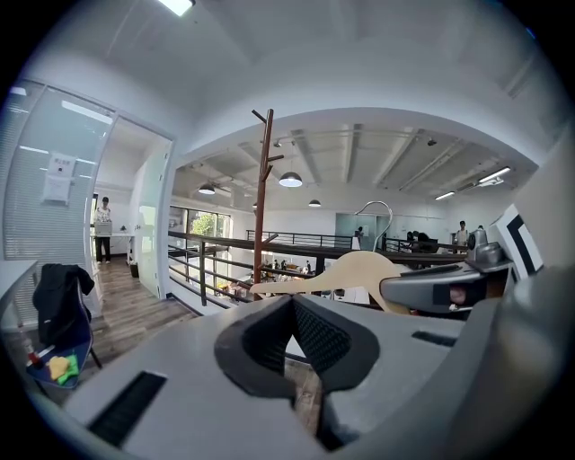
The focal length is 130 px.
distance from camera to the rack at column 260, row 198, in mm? Its depth is about 580 mm.
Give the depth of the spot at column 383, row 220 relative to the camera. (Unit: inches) Looks like 239.9 in.
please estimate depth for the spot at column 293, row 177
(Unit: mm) Somewhere near 2738 mm.
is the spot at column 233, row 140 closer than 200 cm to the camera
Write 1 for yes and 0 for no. 1
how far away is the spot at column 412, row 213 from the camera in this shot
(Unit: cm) That's 531.2 cm.
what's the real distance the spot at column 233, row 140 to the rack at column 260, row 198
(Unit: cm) About 136.9 cm apart.
